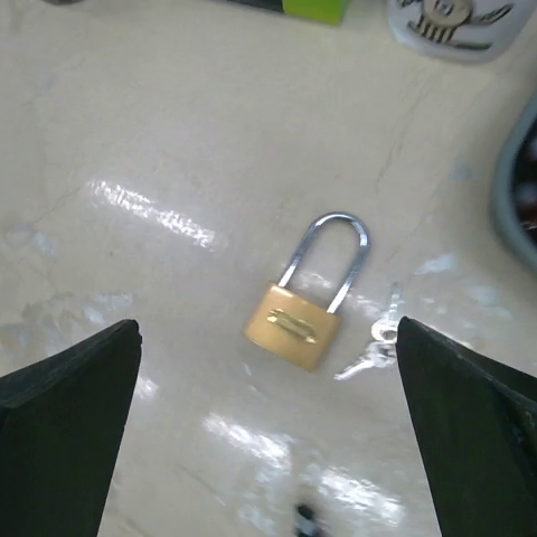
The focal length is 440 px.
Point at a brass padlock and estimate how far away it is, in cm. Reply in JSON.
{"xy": [289, 324], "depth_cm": 31.5}
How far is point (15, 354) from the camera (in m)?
0.35
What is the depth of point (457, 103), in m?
0.33
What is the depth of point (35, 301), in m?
0.35
